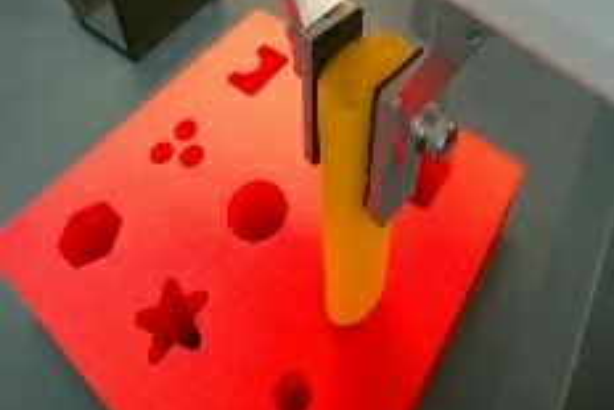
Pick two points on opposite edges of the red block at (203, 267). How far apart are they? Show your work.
True span ≈ 23.2 cm
Edge pixels: (59, 183), (420, 394)
Span in pixels = √((420 − 59)² + (394 − 183)²) = 418 px
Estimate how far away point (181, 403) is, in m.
0.192
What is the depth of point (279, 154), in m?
0.264
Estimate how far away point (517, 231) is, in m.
0.299
